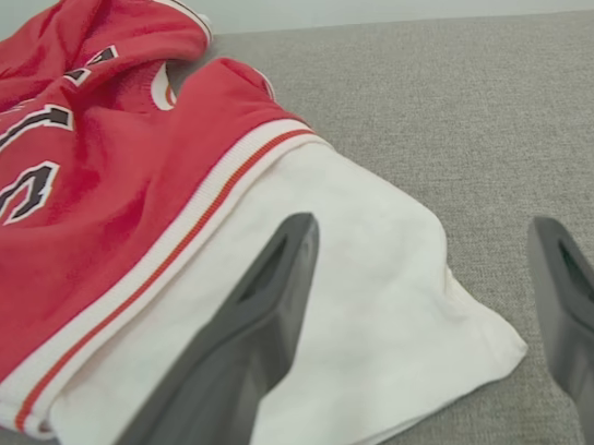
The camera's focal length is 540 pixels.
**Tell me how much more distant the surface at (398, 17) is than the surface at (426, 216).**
Seen from the camera, the surface at (398, 17) lies further off than the surface at (426, 216) by about 0.419 m.

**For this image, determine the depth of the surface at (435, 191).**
In this image, the depth of the surface at (435, 191) is roughly 0.223 m.

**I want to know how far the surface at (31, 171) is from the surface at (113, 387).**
The distance of the surface at (31, 171) from the surface at (113, 387) is about 0.105 m.

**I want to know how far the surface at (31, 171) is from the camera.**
The z-distance from the camera to the surface at (31, 171) is 0.239 m.

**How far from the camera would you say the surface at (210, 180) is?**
The distance between the lens and the surface at (210, 180) is 0.201 m.

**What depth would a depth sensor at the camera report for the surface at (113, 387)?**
The camera depth at the surface at (113, 387) is 0.177 m.

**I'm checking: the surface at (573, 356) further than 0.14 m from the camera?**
nope

